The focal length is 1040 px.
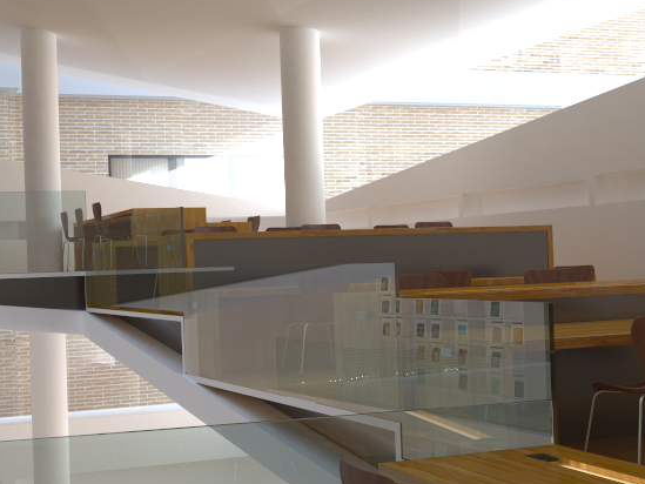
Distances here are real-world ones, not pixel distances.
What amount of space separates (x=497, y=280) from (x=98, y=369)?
26.2 ft

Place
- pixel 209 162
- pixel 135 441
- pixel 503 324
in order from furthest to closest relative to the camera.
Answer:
1. pixel 209 162
2. pixel 503 324
3. pixel 135 441

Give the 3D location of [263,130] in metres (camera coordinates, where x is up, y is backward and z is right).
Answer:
(1.67, -15.64, -0.89)

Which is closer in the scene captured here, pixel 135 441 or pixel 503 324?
pixel 135 441

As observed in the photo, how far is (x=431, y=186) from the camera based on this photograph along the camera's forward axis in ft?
39.8

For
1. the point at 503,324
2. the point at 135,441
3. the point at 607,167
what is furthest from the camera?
the point at 607,167

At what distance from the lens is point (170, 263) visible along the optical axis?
7743mm

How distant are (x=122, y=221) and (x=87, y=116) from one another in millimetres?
6234

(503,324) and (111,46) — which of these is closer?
(503,324)

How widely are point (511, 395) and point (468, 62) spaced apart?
778 centimetres

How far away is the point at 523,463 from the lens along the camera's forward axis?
371cm

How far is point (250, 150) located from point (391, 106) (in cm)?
304

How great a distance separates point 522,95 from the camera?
1070 centimetres

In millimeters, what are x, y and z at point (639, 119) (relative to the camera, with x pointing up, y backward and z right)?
(1031, -8990, 2654)

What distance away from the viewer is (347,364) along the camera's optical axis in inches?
216

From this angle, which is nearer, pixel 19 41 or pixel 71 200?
pixel 71 200

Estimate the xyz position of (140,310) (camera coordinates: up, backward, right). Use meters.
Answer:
(-0.58, -8.73, -1.54)

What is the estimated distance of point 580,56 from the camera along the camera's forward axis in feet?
32.3

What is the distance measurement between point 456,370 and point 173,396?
3.51 m

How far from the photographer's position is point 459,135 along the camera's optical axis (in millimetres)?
11781

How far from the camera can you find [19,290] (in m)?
9.79

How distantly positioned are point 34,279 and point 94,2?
2988 millimetres

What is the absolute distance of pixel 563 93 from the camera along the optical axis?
1010 cm
